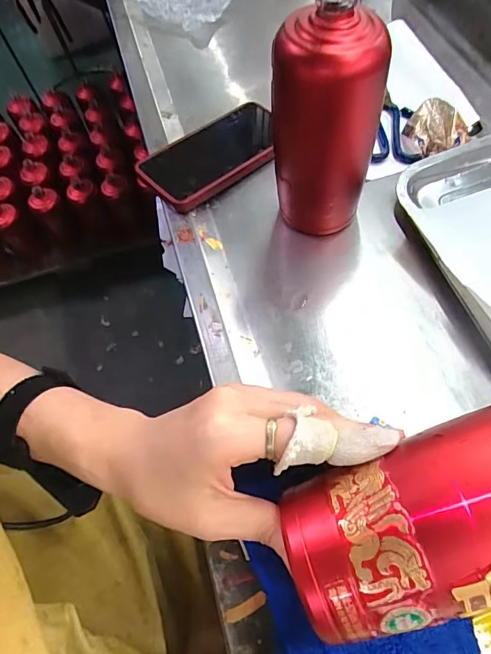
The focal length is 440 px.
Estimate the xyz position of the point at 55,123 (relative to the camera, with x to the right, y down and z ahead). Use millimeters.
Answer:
(-508, -546, 1249)

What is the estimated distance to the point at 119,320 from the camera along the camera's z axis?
1261 millimetres

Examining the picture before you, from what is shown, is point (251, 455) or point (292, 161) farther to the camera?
point (292, 161)

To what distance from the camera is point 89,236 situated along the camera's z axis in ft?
3.99

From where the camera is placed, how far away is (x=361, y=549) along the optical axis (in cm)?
18.4

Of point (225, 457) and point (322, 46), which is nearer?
point (225, 457)

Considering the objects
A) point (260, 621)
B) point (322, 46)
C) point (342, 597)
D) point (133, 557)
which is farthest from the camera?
point (133, 557)

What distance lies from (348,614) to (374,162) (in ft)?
1.39

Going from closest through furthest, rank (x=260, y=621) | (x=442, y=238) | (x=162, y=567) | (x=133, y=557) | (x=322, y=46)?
(x=260, y=621)
(x=322, y=46)
(x=133, y=557)
(x=162, y=567)
(x=442, y=238)

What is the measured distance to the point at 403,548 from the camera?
178 millimetres

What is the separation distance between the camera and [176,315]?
1232mm

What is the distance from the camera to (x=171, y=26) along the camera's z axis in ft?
2.09

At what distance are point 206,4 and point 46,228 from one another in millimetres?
718

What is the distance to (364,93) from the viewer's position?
12.27 inches

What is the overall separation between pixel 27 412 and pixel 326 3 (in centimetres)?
32.8

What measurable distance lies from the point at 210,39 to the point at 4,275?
85.7cm

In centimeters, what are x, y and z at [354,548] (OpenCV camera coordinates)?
(4.8, 9.7, 18.5)

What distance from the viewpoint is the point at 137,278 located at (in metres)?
1.28

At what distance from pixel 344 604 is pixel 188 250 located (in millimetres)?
322

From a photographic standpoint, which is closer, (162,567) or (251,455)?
(251,455)

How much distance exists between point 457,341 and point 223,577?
0.843 feet

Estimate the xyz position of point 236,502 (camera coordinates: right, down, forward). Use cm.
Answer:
(-0.4, 9.2, 22.6)

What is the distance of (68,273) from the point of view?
50.65 inches
